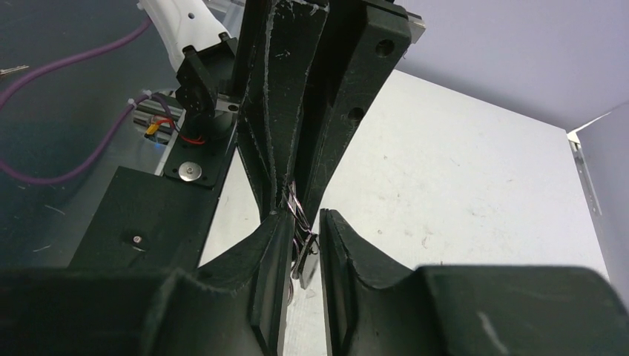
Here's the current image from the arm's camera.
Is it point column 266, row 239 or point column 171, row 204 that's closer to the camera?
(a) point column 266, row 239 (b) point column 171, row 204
a
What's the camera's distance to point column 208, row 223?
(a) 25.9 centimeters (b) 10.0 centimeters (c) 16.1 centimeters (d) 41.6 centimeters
d
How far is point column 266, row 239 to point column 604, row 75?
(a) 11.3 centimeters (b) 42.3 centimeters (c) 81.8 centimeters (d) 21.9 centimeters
c
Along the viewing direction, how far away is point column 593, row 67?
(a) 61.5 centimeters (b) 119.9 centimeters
a
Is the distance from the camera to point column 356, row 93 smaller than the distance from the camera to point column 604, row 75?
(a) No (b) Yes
b
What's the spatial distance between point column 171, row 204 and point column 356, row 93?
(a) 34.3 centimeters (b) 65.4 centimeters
a
